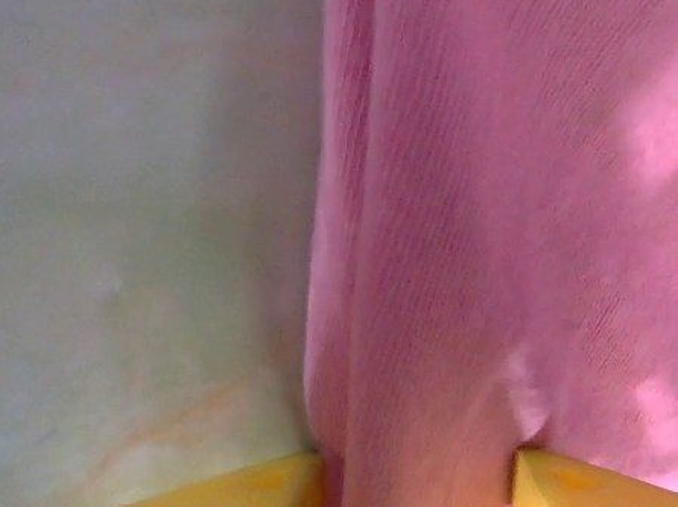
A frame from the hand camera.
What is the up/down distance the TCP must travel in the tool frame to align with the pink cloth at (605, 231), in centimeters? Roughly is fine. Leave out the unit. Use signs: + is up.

3

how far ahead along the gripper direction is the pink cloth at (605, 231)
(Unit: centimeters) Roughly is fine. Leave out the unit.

2

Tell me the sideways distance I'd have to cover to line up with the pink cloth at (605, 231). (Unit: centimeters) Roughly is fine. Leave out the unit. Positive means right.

3

